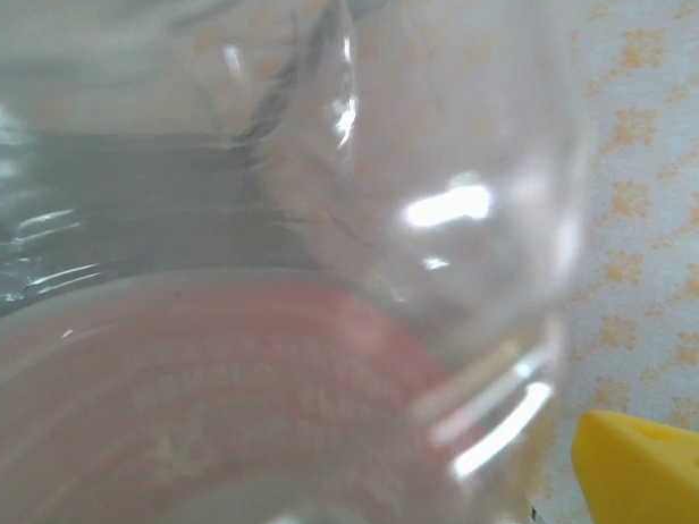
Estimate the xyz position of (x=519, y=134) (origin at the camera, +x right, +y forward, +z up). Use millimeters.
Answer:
(236, 618, 177)

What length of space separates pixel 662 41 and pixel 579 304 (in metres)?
0.334

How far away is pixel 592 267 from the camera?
0.602 metres

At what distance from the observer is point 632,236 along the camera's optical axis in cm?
56.5

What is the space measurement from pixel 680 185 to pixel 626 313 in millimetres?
172

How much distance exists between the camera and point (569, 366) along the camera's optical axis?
63.4cm

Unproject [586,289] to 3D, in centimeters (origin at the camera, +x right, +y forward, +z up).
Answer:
(32.5, 61.1, -3.8)

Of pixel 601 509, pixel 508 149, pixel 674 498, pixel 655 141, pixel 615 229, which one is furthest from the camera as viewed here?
pixel 508 149

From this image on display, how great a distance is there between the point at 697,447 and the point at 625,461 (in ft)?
0.035

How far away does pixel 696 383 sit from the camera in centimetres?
55.1

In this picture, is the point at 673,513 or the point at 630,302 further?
the point at 630,302

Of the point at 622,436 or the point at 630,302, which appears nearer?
the point at 622,436

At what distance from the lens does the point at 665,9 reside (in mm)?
506

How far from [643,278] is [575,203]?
0.420ft

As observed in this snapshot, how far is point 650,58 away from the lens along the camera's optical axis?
0.521m

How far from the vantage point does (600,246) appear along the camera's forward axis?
592 millimetres

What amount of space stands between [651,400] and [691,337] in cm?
10.0

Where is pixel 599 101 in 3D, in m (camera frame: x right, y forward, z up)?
(0.317, 0.562, 0.203)

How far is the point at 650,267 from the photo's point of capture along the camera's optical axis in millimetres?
559

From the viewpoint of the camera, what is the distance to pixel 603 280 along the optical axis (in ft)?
1.955

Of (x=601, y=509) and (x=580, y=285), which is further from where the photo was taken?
(x=580, y=285)

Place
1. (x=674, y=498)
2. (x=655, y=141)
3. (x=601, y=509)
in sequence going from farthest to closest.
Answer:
1. (x=655, y=141)
2. (x=601, y=509)
3. (x=674, y=498)
